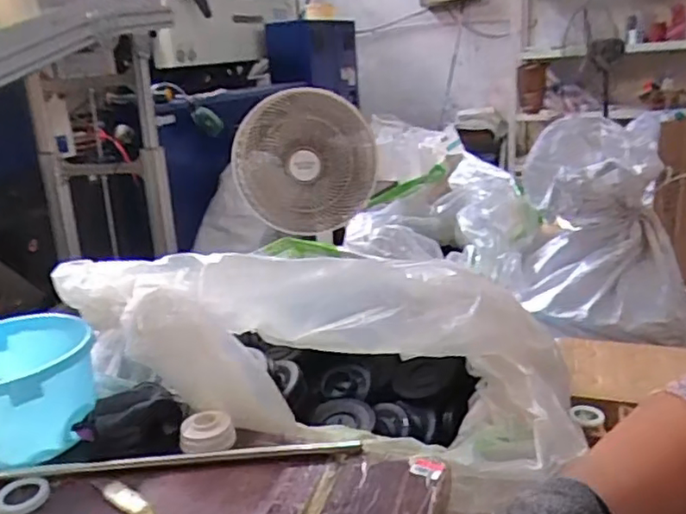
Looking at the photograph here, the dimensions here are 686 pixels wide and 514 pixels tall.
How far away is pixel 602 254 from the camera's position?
64.70 inches

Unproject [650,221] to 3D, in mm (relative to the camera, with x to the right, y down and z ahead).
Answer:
(792, -93, 1616)

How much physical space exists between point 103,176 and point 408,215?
1274 mm

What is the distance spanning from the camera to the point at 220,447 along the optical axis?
74.5cm

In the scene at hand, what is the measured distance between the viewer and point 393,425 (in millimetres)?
1067

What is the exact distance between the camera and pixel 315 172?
1522 mm

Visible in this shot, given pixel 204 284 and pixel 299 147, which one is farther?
pixel 299 147

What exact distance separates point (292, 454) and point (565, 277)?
1180 mm

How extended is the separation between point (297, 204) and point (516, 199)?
0.82 metres

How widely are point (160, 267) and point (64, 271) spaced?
142 mm

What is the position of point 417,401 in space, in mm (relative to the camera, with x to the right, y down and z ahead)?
(131, 255, 1092)

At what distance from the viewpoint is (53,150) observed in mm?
2406

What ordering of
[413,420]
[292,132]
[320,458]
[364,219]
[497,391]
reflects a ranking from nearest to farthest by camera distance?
1. [320,458]
2. [497,391]
3. [413,420]
4. [292,132]
5. [364,219]

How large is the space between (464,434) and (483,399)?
0.249 feet

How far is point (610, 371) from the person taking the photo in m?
1.20

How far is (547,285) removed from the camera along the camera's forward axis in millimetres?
1697

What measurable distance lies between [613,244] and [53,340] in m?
1.38

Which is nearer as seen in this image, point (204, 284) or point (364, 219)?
point (204, 284)

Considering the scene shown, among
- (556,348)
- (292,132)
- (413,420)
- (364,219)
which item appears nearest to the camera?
(413,420)

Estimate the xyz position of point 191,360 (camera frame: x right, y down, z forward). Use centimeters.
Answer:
(-19.4, 13.4, 78.8)

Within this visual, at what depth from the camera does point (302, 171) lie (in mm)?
1507

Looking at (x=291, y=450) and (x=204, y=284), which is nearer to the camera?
(x=291, y=450)

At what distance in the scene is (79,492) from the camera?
69.6cm
